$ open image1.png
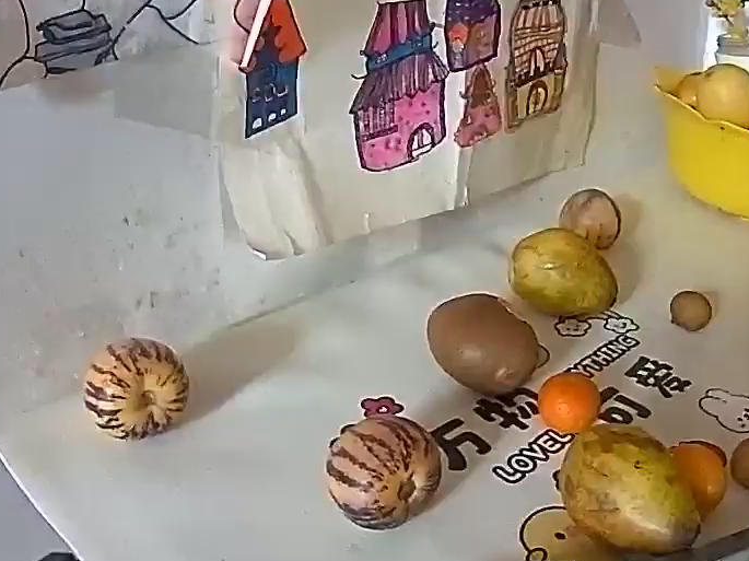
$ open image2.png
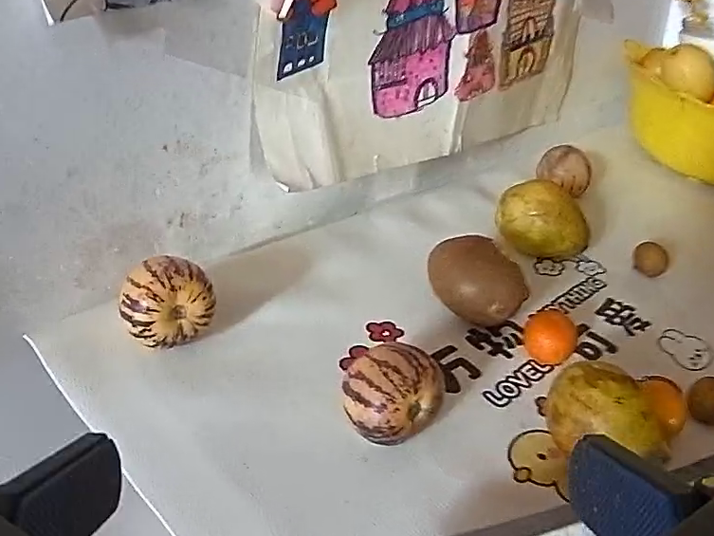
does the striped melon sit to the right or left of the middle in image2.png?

Left.

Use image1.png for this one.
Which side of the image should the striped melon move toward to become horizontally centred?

Right.

